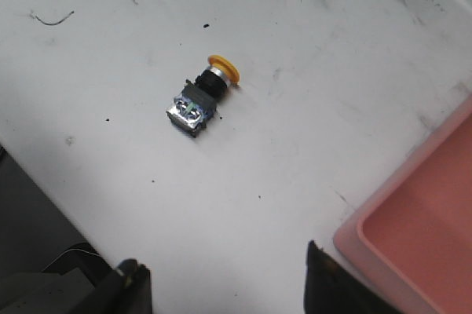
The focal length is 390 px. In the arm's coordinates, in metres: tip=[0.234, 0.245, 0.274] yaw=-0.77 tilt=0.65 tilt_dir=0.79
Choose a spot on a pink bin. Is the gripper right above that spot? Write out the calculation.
Pink bin: at (407, 239)
Where the gripper would land: (224, 291)
Gap right in the picture ~ 0.173 m
Gap up in the picture ~ 0.045 m
Picture right, in the arm's axes = (cos(yaw), sin(yaw)) = (cos(-0.77), sin(-0.77)) = (0.718, -0.696)
Picture up, in the arm's axes = (-sin(yaw), cos(yaw)) = (0.696, 0.718)
Move = gap right * picture right + gap up * picture up = 0.173 * (0.718, -0.696) + 0.045 * (0.696, 0.718) = (0.156, -0.088) m
Goal = tip + move = (0.234, 0.245) + (0.156, -0.088) = (0.390, 0.157) m
Length of the move = sqrt(0.156**2 + (-0.088)**2) = 0.179 m
Lined up (within 0.02 m)? 0.179 >= 0.02, so no
